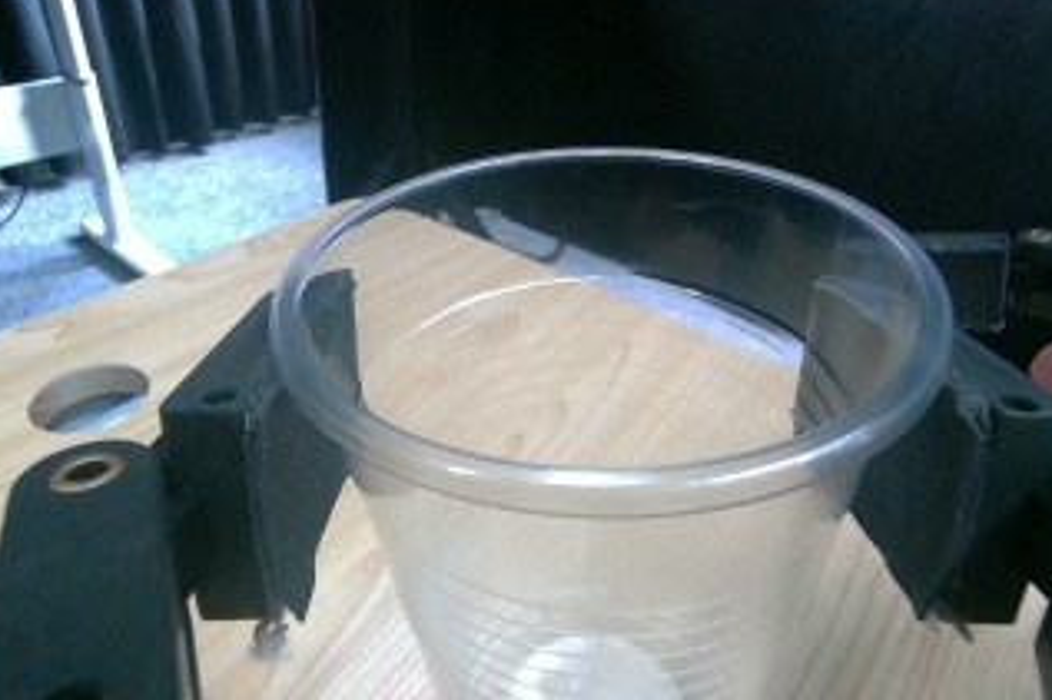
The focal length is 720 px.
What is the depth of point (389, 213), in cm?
10.9
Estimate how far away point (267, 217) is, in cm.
182.7
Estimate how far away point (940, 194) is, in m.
0.975
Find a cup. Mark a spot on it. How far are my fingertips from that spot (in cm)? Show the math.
Where the fingertips would meet: at (580, 344), depth ≈ 11.2 cm
Cup: at (648, 326), depth ≈ 13.8 cm
Ahead = object depth - fingertip depth = 13.8 - 11.2 = 2.6 cm
Right of the fingertips ≈ 1.6 cm
Down from the fingertips ≈ -0.2 cm
Straight-line distance = sqrt(ahead^2 + right^2 + down^2) = sqrt(2.6^2 + 1.6^2 + (-0.2)^2) = 3.1 cm
